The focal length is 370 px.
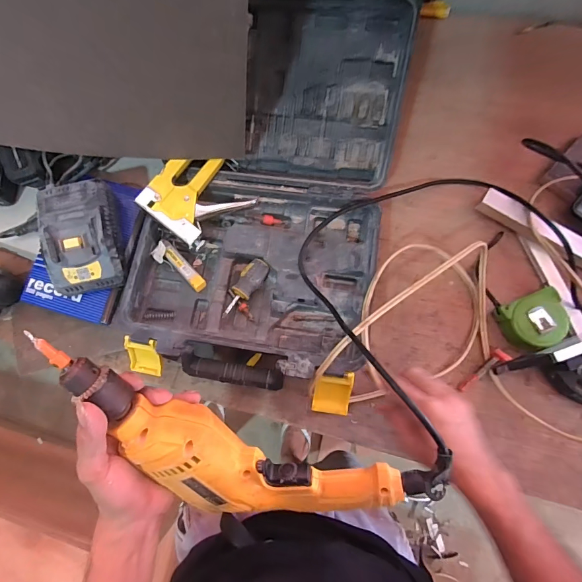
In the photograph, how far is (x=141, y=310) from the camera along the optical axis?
20.70 inches

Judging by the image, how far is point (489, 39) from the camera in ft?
2.20

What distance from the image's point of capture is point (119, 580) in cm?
29.6

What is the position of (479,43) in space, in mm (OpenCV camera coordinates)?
(299, -400, 670)

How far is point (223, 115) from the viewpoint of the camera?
478 millimetres

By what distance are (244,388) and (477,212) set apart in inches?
17.24

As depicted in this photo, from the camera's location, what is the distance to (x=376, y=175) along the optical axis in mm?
572

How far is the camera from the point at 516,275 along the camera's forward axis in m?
0.60

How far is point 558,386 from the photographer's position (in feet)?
1.80

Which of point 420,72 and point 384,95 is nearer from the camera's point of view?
point 384,95

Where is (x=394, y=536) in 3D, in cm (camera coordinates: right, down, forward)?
(13.8, 33.6, 50.8)

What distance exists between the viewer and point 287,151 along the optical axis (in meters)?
0.58

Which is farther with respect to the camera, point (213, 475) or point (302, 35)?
point (302, 35)

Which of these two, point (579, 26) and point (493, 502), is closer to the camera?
point (493, 502)

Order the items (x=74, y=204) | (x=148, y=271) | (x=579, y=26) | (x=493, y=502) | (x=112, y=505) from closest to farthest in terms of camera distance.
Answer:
(x=112, y=505)
(x=493, y=502)
(x=74, y=204)
(x=148, y=271)
(x=579, y=26)

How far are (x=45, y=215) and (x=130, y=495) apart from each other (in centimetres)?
39.0

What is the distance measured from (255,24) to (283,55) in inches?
2.30

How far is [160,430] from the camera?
30.4 cm

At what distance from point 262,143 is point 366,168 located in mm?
160

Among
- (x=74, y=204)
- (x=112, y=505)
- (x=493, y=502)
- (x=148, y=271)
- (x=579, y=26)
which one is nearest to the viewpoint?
(x=112, y=505)

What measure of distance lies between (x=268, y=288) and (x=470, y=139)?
1.322 ft

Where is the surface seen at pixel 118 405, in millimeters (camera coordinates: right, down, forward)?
(-149, 98, 298)

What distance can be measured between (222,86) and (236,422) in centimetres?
116.4
